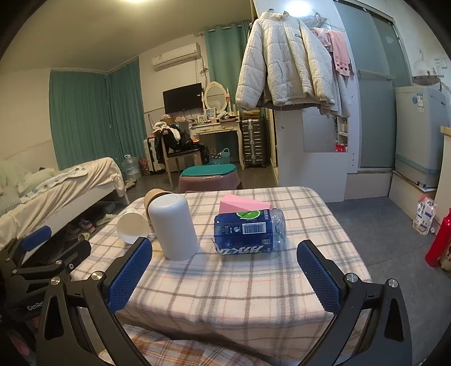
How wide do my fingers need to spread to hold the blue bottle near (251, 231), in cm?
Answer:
approx. 6.6 centimeters
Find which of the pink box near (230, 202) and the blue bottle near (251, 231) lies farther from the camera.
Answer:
the pink box
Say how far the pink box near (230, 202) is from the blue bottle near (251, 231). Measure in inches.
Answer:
approx. 3.8 inches
